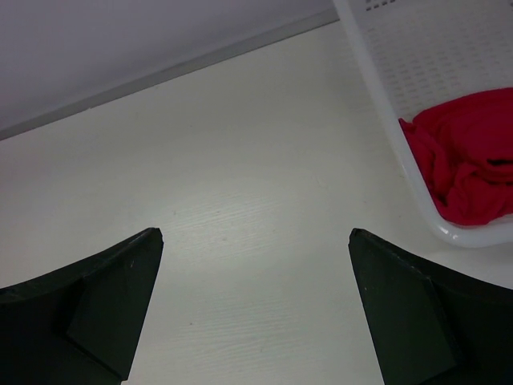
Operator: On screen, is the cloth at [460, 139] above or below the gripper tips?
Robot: above
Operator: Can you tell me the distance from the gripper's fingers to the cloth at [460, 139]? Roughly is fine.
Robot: 26 cm
